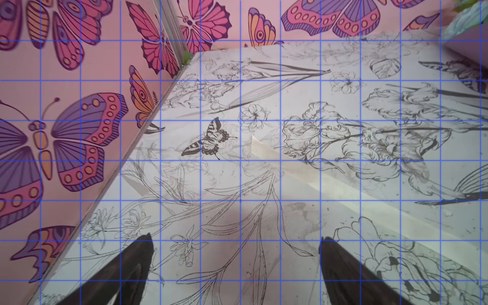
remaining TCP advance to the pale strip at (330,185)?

Still 0.101 metres.

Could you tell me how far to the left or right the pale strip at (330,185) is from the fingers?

About 0.116 metres right, I think.

